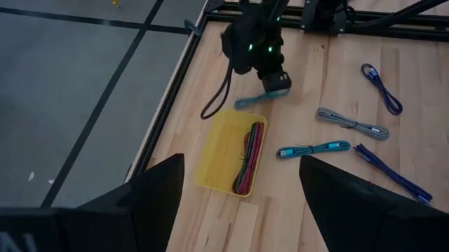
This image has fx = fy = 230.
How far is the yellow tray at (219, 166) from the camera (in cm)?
59.3
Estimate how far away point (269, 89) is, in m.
0.470
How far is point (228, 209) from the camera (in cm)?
50.9
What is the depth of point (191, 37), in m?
0.730
